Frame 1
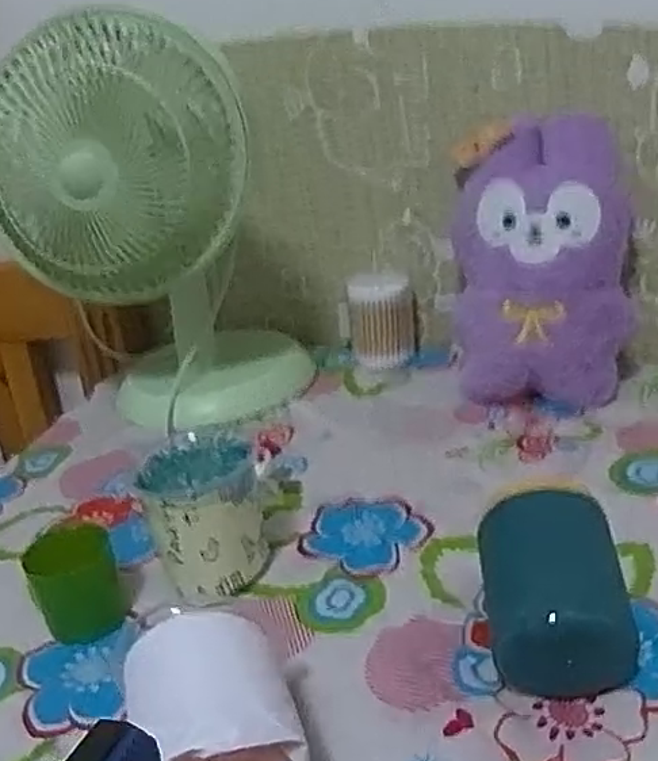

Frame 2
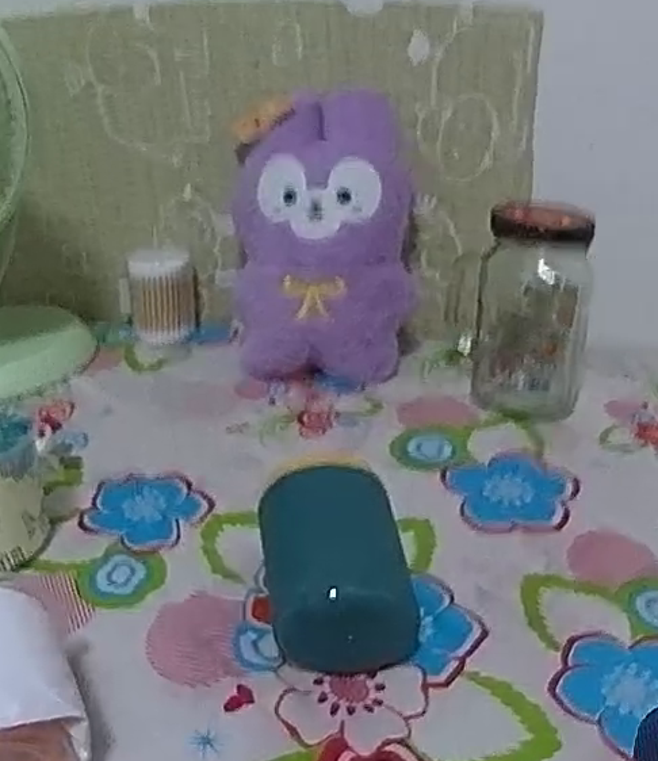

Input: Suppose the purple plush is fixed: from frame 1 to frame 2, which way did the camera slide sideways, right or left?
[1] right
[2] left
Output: [1] right
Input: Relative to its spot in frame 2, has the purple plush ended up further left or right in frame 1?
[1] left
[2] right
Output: [2] right
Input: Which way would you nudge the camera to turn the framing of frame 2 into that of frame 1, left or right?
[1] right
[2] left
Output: [2] left
